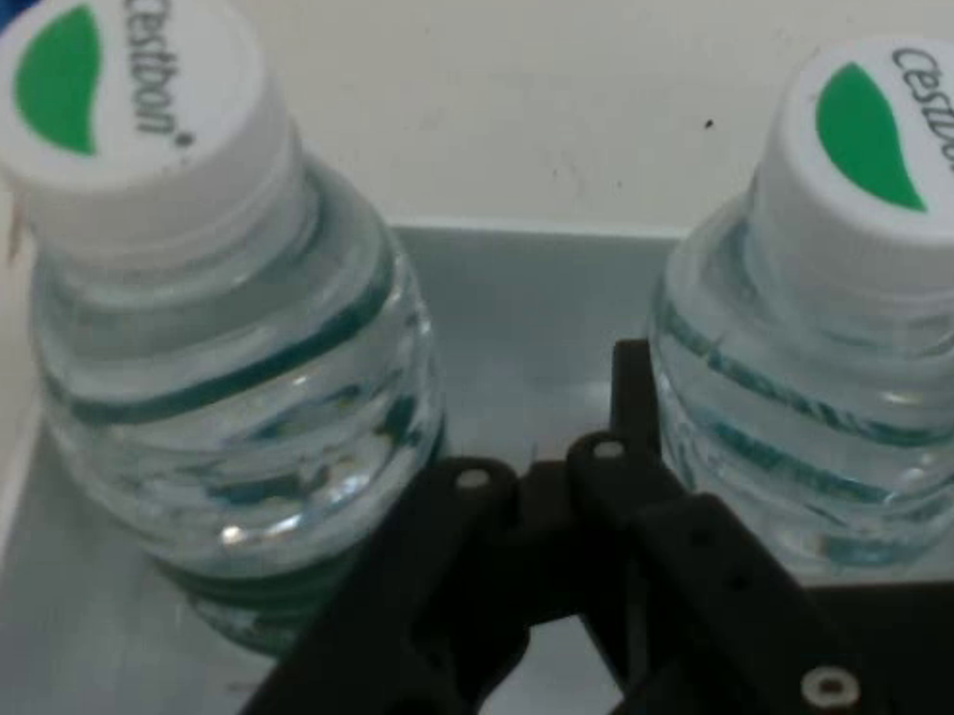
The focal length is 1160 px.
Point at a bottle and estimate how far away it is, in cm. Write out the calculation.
Pixel: (233, 325)
Opposite edges: (45, 405), (356, 193)
Size in the image = sqrt((356 - 45)^2 + (405 - 193)^2) = 376 px
Physical size ≈ 5.2 cm
Depth = focal length * physical size / size in the image = 1160 * 5.2 / 376 = 16.0 cm
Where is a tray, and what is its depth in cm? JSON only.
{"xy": [531, 302], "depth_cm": 28.0}
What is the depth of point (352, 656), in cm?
10.6
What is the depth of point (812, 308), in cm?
14.2
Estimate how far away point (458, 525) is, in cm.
12.7
